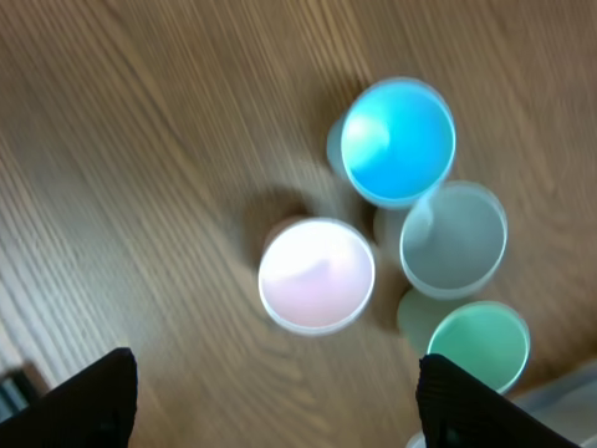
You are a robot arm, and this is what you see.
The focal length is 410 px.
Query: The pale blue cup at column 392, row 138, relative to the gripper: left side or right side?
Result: Right
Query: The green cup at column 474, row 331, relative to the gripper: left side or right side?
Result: Right
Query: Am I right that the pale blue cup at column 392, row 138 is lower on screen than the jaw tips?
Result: No
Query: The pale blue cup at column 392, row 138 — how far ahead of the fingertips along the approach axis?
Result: 9.7 in
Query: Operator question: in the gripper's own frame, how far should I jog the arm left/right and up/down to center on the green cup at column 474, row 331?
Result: Right: 6.5 in, then down: 6.2 in
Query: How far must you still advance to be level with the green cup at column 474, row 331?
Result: 7.7 in
